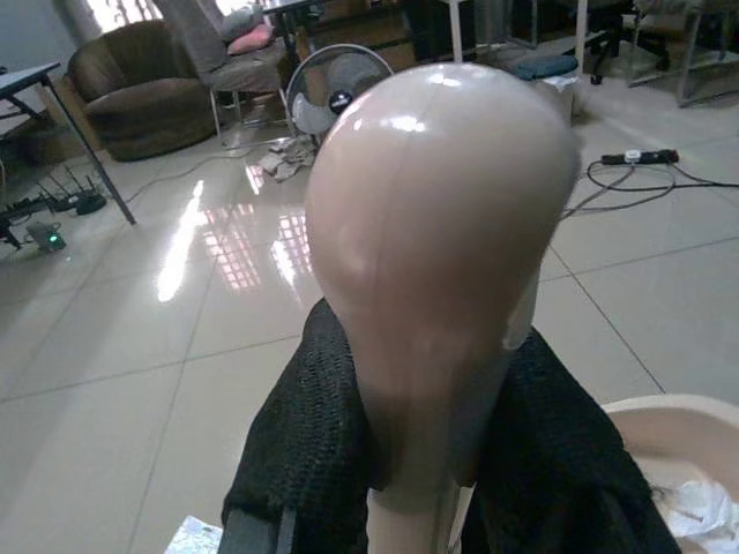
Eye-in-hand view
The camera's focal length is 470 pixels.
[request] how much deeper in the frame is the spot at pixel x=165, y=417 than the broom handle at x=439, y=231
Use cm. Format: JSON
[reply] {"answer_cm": 97.7}
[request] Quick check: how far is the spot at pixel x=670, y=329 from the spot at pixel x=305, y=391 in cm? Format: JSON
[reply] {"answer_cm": 107.9}
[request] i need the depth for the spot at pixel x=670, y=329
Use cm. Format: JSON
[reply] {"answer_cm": 94.8}
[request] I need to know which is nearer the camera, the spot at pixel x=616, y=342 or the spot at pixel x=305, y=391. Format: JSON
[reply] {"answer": "spot at pixel x=305, y=391"}
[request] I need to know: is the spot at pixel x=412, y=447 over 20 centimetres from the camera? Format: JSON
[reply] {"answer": false}
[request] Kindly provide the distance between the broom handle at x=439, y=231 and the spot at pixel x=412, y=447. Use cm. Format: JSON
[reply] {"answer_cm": 3.1}
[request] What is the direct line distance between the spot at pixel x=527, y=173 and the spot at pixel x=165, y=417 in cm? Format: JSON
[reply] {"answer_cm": 113.3}
